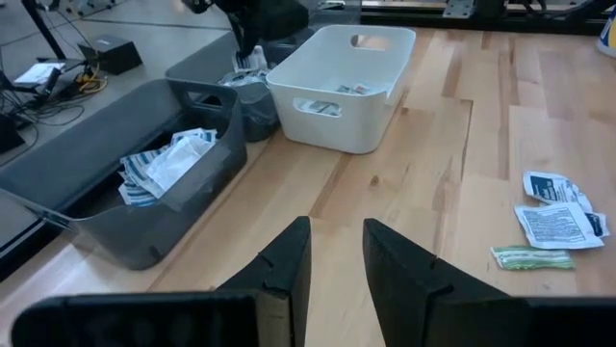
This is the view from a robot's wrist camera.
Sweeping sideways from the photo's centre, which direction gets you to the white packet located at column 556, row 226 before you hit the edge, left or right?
Right.
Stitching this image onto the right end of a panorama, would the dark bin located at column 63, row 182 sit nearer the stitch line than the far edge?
Yes.
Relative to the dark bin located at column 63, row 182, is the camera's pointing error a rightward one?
Yes.
